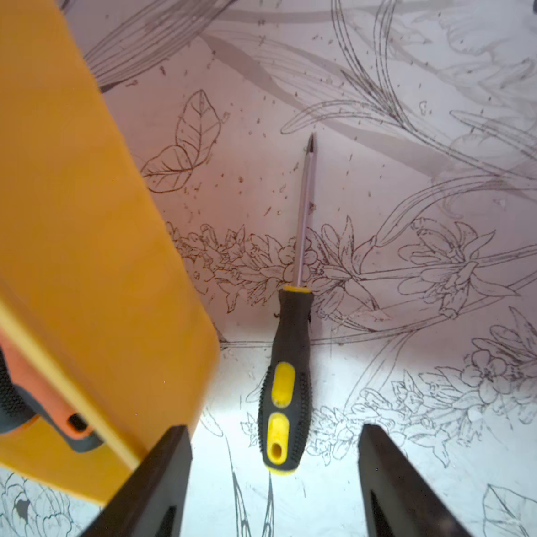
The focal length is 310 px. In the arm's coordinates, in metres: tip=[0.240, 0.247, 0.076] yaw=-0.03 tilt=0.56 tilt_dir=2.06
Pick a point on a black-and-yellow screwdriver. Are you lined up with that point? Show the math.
Black-and-yellow screwdriver: pixel (285, 379)
Spot straight below the gripper: (308, 387)
Gap right in the picture ≈ -0.010 m
Gap up in the picture ≈ 0.004 m
Picture right, in the arm's axes = (cos(yaw), sin(yaw)) = (cos(-0.03), sin(-0.03)) = (1.000, -0.030)
Picture up, in the arm's axes = (-sin(yaw), cos(yaw)) = (0.030, 1.000)
Move = gap right * picture right + gap up * picture up = -0.010 * (1.000, -0.030) + 0.004 * (0.030, 1.000) = (-0.010, 0.004) m
Goal = tip + move = (0.240, 0.247) + (-0.010, 0.004) = (0.230, 0.251) m
Distance to move = sqrt((-0.010)^2 + 0.004^2) = 0.011 m
Lined up (within 0.02 m)? 0.011 < 0.02, so yes
